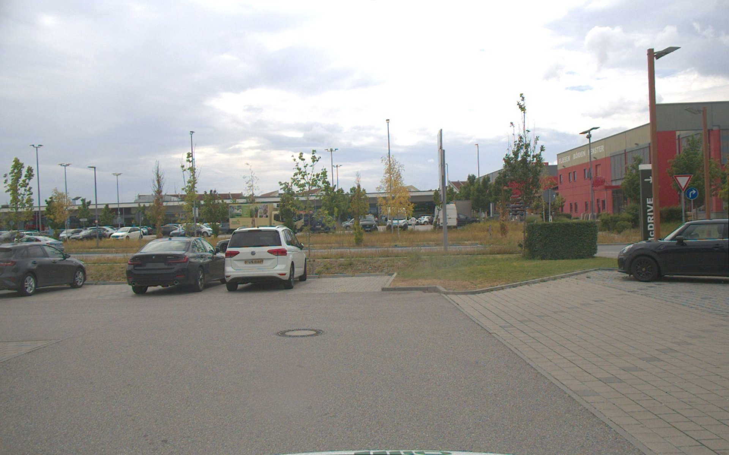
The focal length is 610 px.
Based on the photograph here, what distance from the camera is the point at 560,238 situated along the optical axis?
23.7 metres

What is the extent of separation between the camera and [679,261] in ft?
47.9

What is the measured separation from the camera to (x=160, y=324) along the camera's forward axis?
1015 centimetres

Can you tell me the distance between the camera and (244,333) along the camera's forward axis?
906 cm

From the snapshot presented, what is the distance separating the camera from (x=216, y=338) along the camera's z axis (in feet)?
28.8

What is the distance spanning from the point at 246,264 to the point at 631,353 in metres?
10.8

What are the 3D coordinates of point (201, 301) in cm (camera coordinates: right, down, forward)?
(-383, 168, 1385)

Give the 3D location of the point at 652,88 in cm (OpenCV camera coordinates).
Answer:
(808, -370, 1754)

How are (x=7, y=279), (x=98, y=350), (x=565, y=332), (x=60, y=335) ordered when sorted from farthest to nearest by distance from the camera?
(x=7, y=279) > (x=60, y=335) > (x=565, y=332) > (x=98, y=350)

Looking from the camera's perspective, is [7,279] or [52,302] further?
[7,279]

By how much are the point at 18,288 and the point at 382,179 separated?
38736 mm

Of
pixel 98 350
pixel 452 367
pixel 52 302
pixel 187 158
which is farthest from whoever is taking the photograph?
pixel 187 158

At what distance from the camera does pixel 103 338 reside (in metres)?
8.93

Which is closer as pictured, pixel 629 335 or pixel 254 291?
pixel 629 335

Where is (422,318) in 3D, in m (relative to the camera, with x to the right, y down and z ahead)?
(0.85, 1.49, 10.11)

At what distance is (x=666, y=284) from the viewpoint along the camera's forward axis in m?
14.1

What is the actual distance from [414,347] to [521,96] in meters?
18.0

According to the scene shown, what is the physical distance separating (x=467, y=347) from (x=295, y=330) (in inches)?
110

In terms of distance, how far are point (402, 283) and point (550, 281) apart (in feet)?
12.4

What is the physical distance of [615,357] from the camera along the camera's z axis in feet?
22.9

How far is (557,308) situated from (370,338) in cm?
414

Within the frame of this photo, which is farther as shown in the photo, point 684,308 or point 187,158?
point 187,158

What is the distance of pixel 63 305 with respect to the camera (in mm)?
14422
